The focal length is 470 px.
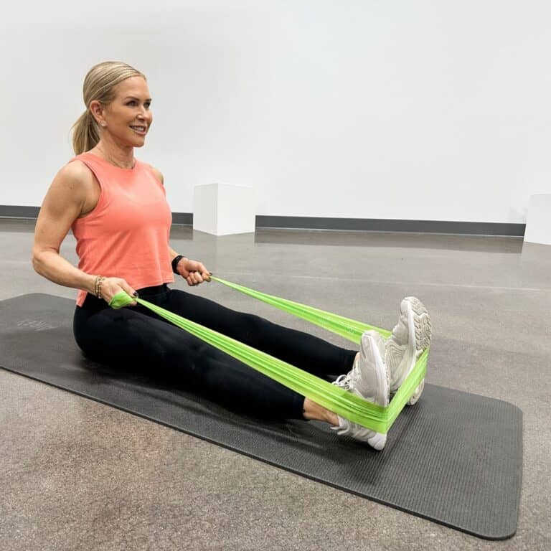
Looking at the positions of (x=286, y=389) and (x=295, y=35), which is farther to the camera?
(x=295, y=35)

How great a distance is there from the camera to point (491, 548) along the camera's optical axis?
908 millimetres

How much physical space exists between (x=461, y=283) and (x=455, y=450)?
2.32 m

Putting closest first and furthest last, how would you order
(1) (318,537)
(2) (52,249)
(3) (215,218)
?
(1) (318,537) → (2) (52,249) → (3) (215,218)

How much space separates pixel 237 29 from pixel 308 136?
1.69m

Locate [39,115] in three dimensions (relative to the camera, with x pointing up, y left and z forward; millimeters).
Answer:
(2362, 3498, 6938)

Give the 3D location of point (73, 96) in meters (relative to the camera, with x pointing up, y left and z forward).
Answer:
(2.60, 2.93, 6.81)

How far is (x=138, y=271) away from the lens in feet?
5.33

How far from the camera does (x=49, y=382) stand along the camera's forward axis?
5.06ft

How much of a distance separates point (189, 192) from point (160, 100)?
4.39ft

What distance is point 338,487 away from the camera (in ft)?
3.48

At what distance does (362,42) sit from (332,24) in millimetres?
465

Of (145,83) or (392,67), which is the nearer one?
(145,83)

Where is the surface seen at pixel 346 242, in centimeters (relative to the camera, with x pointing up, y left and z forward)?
(40, -85, 558)

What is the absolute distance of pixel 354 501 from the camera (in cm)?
102

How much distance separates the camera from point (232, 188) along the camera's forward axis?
19.5 ft

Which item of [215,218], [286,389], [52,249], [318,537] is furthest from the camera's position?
[215,218]

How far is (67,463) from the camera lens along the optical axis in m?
1.13

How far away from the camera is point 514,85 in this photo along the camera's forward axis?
5.98m

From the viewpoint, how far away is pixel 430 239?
6051 millimetres

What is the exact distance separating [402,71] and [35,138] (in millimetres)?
5373

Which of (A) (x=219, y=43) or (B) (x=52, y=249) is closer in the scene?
(B) (x=52, y=249)

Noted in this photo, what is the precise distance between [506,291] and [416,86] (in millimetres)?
4038
